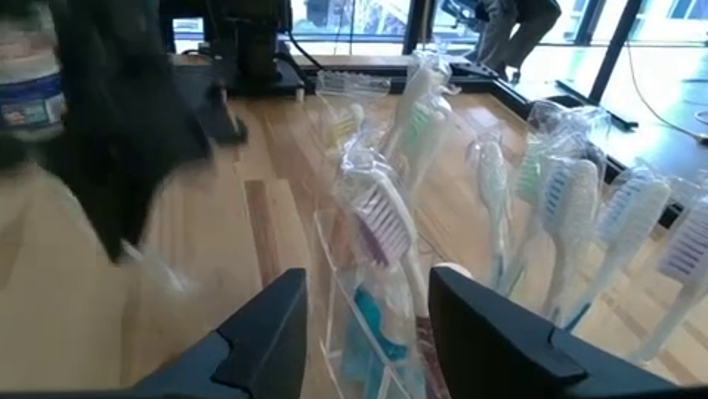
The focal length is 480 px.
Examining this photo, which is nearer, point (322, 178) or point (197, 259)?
point (197, 259)

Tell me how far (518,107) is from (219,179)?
0.452 meters

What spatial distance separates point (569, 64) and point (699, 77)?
1.070m

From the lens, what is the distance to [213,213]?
42.9 centimetres

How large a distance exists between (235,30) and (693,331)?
23.14 inches

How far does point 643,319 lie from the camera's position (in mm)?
378

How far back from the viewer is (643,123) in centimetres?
301.4

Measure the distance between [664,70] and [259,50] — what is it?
4.218 m

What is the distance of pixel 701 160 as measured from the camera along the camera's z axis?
2.661 meters

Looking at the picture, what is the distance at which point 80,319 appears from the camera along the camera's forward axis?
312mm

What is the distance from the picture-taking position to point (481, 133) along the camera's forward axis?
63.2 centimetres

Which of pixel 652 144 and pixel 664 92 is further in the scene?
pixel 664 92

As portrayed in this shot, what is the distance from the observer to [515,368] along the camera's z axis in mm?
68

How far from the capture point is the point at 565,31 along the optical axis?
3821 mm

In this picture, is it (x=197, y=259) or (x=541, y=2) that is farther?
(x=541, y=2)

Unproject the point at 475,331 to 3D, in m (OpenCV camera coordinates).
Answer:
(0.020, 0.022, 0.081)

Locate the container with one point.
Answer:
(356, 312)

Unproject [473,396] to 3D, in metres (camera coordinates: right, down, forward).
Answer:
(0.020, 0.034, 0.083)
